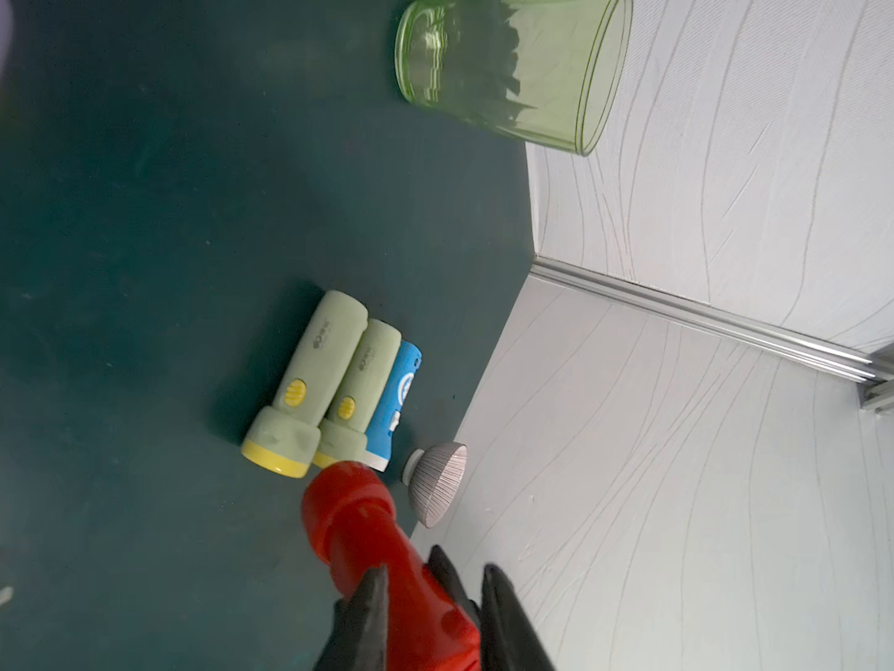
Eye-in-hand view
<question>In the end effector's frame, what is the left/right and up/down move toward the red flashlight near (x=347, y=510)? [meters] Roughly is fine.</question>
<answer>Move 0.04 m to the left and 0.06 m down.</answer>
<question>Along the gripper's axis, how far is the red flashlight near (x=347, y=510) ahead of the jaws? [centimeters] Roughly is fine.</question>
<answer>Looks like 8 cm.</answer>
